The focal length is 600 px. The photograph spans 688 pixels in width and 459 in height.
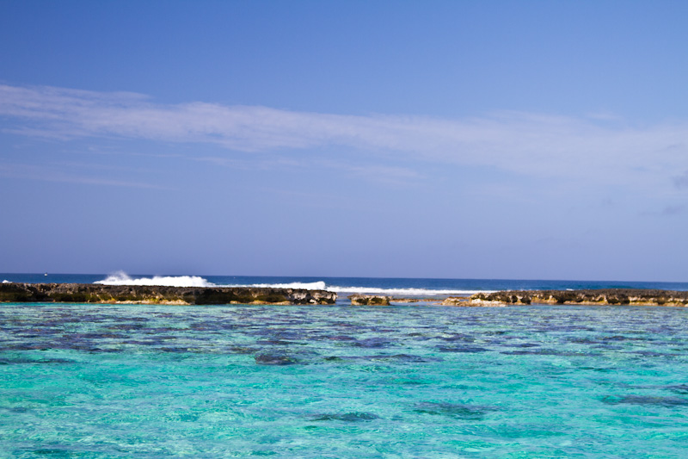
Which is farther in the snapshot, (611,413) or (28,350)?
(28,350)

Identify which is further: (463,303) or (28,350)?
(463,303)

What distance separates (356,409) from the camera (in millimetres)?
9945

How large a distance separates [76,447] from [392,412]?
4.65 metres

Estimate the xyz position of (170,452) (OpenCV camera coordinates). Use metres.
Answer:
(-2.13, 2.73, 7.42)

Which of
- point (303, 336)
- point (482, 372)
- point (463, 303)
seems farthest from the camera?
point (463, 303)

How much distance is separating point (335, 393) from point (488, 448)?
3802mm

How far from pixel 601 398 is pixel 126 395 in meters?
8.53

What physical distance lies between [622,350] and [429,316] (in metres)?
16.0

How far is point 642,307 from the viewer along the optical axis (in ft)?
154

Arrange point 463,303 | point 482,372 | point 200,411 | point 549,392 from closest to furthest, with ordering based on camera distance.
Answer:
1. point 200,411
2. point 549,392
3. point 482,372
4. point 463,303

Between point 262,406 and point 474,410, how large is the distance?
3.49 meters

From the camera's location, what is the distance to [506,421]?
929 cm

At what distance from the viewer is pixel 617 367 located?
1469 centimetres

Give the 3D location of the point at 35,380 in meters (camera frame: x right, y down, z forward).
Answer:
(-6.04, 2.95, 11.85)

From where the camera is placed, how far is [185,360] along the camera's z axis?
14781 mm

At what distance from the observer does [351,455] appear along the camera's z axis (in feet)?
24.8

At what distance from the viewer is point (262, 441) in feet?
26.3

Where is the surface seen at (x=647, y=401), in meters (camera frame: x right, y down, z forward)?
(5.43, 3.08, 10.84)

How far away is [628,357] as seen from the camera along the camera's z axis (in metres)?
16.4

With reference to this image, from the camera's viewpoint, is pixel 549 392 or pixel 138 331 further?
pixel 138 331

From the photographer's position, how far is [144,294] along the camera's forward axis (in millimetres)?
38812

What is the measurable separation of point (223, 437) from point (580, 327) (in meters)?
22.0
